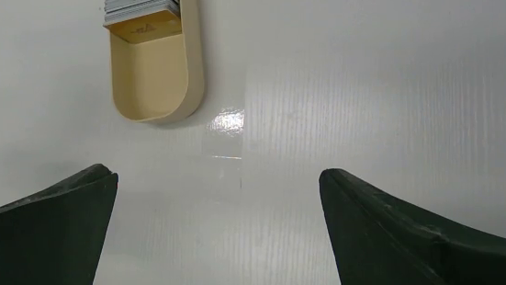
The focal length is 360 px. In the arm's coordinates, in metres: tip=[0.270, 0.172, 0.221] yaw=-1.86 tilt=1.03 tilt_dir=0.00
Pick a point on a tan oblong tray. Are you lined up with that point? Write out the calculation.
Tan oblong tray: pixel (156, 74)
Spot straight below the gripper: (321, 170)
Gap right in the image ≈ -0.186 m
Gap up in the image ≈ 0.110 m
Image right, in the arm's axes = (cos(yaw), sin(yaw)) = (cos(-1.86), sin(-1.86)) = (-0.285, -0.958)
Image up, in the arm's axes = (-sin(yaw), cos(yaw)) = (0.958, -0.285)
Move = gap right × image right + gap up × image up = -0.186 × (-0.285, -0.958) + 0.110 × (0.958, -0.285) = (0.158, 0.147) m
Goal = tip + move = (0.270, 0.172) + (0.158, 0.147) = (0.428, 0.319) m
Distance to move = √(0.158² + 0.147²) = 0.216 m
Lined up (within 0.02 m)? 0.216 ≥ 0.02, so no
